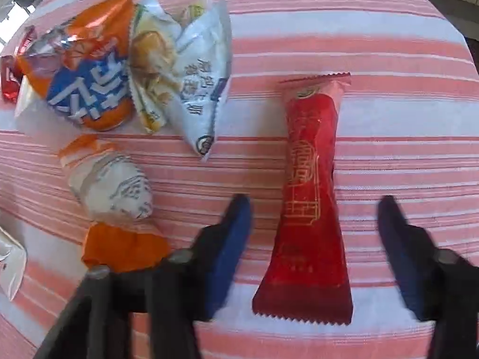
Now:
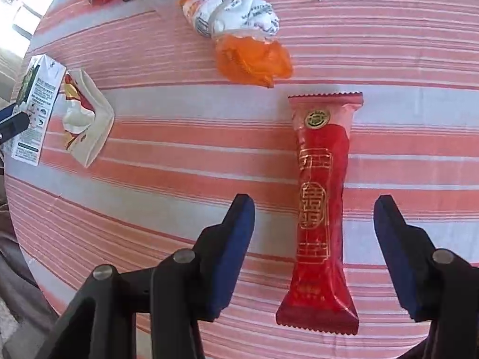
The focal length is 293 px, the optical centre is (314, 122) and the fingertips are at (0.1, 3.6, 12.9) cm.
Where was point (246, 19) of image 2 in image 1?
[113, 200]
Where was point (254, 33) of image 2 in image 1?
[122, 220]
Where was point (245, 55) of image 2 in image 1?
[113, 249]
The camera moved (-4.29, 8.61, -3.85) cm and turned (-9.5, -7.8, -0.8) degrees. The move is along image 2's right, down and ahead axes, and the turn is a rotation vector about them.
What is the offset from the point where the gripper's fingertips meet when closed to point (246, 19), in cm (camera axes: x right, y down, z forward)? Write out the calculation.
Same point in image 1: (113, 200)
Lens distortion: too large to triangulate
Estimated depth ≈ 17.4 cm
Right of the camera ≈ -4.3 cm
Down from the camera ≈ -6.5 cm
Offset = (right, down, depth) - fingertips = (-4.3, -6.5, 17.4) - (0.1, 3.6, 12.9) = (-4.4, -10.1, 4.5) cm
If I closed now, would that point be between the fingertips? no
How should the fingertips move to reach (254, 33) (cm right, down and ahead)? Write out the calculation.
Same point in image 1: (122, 220)
Lens distortion: too large to triangulate
Estimated depth ≈ 17.4 cm
Right of the camera ≈ -3.8 cm
Down from the camera ≈ -5.6 cm
Offset = (right, down, depth) - fingertips = (-3.8, -5.6, 17.4) - (0.1, 3.6, 12.9) = (-3.9, -9.2, 4.5) cm
If I closed now, would that point be between the fingertips? no
